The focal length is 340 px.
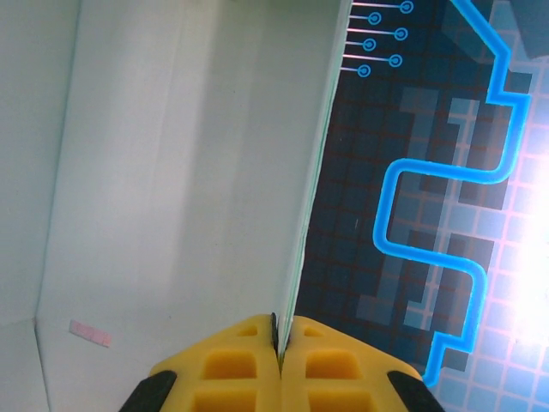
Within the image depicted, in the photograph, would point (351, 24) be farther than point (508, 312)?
Yes

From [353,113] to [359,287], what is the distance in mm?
241

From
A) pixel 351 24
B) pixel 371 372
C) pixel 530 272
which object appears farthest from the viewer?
pixel 351 24

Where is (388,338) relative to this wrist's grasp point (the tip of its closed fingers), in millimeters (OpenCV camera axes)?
(152, 141, 362)

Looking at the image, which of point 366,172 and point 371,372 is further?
point 366,172

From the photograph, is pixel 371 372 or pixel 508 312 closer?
pixel 371 372

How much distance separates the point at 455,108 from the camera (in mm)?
437

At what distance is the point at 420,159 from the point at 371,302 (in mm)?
205

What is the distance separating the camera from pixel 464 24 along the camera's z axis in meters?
0.435

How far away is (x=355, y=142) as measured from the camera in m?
0.465

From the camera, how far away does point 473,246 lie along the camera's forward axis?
432mm

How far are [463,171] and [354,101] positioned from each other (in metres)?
0.171

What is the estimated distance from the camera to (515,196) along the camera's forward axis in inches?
16.58

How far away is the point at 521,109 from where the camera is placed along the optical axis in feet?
1.379

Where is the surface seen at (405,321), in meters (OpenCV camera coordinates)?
(0.174, 0.151, 0.450)

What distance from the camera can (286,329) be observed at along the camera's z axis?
0.077 metres

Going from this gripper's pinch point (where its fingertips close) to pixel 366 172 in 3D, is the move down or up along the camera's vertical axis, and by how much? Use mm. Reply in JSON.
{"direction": "up", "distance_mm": 86}

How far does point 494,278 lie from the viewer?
42.6 centimetres

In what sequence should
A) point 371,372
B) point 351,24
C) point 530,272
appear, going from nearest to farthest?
point 371,372
point 530,272
point 351,24

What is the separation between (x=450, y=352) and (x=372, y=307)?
0.113 m

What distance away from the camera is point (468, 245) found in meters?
0.433

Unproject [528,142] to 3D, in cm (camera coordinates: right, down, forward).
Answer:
(31.9, -8.4, 41.8)

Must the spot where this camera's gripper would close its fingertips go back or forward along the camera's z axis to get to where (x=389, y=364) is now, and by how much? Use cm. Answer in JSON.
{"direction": "back", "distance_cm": 2.8}

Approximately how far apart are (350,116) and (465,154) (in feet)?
0.518

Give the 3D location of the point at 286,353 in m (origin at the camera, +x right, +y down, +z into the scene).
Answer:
(0.002, 0.030, 0.070)

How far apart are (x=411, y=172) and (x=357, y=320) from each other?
0.215m

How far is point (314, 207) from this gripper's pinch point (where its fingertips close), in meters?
0.390
